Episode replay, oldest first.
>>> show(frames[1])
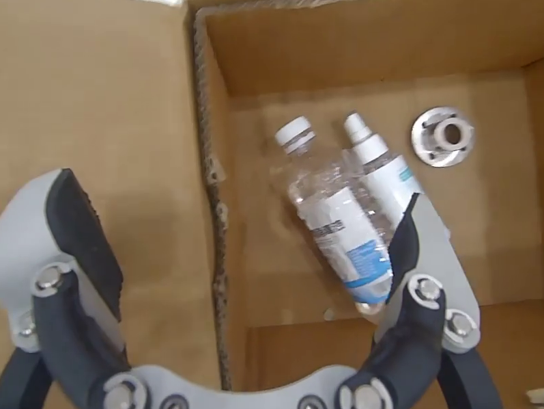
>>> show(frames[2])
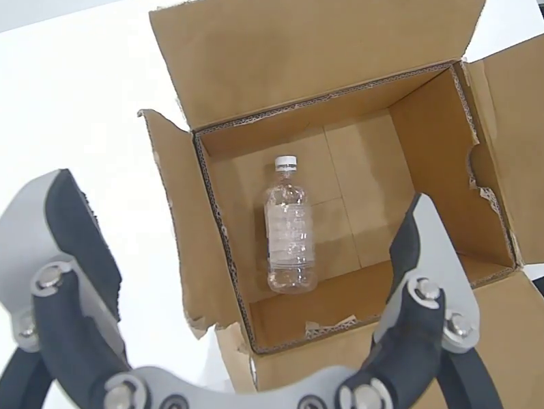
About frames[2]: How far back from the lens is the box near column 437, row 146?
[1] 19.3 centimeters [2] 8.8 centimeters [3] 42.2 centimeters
[3]
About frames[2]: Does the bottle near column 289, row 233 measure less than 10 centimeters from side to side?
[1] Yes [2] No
[1]
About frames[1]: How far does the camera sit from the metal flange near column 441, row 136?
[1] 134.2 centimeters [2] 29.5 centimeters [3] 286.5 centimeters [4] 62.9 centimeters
[2]
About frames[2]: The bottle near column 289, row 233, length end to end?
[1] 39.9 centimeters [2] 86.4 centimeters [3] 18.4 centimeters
[3]
